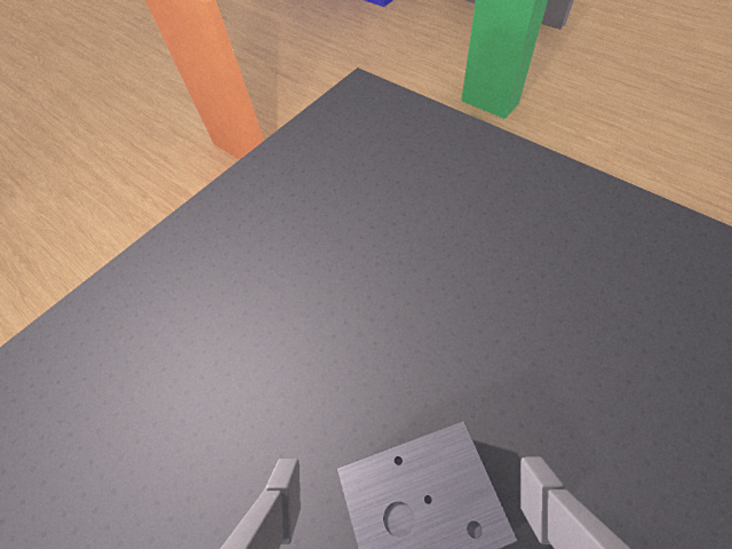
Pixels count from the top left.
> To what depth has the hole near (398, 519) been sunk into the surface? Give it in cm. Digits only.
0.5
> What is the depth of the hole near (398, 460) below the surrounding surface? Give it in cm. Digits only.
0.9
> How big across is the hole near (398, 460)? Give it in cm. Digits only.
0.7
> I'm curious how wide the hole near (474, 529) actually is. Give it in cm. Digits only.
1.2
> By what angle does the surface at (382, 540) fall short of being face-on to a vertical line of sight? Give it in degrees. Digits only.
0
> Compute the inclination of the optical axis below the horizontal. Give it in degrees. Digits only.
58
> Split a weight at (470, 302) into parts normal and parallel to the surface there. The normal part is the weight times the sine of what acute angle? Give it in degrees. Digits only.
90
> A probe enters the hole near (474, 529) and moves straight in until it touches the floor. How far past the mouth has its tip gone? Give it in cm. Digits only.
0.7
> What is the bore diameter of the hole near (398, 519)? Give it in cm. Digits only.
2.5
